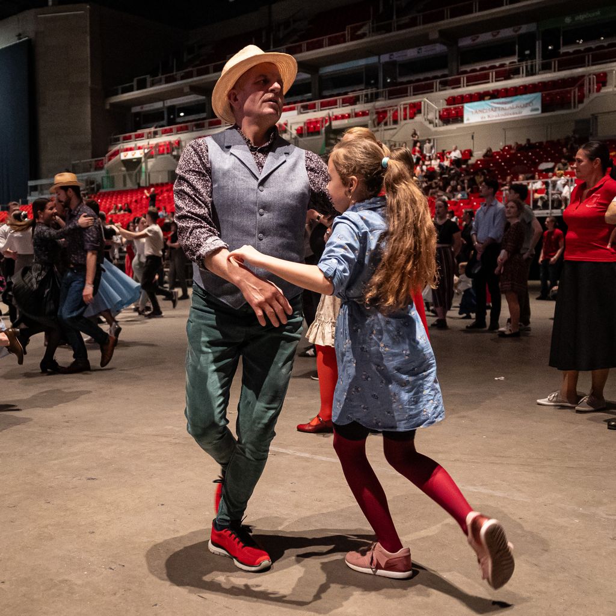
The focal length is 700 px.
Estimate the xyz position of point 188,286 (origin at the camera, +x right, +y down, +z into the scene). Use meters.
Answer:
(-2.87, -0.51, 16.86)

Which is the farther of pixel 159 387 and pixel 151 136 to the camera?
pixel 151 136

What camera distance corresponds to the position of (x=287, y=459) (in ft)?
11.6

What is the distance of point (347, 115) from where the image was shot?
2392 cm

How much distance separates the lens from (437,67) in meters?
27.8

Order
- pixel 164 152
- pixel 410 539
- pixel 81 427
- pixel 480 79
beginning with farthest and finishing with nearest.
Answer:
pixel 164 152 → pixel 480 79 → pixel 81 427 → pixel 410 539

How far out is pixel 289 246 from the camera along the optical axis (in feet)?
7.73

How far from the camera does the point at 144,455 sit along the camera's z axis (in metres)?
3.60

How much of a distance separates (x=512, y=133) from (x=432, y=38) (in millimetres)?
6750

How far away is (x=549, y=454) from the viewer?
3584 millimetres

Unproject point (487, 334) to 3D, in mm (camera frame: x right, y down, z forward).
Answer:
(2040, 297, 7973)

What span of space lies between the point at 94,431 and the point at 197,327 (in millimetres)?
2069

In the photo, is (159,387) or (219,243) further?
(159,387)

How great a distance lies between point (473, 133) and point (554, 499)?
19330mm

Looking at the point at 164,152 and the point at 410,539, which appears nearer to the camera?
the point at 410,539

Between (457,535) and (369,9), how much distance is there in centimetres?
2929

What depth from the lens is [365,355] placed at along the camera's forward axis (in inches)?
86.0

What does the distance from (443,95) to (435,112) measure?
56.4 inches

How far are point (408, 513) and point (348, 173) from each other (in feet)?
4.59

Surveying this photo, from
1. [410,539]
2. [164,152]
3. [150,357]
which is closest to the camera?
[410,539]

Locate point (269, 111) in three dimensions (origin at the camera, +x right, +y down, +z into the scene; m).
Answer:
(-0.13, -0.65, 2.33)

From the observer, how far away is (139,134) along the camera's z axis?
3145cm

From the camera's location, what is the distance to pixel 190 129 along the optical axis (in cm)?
2891
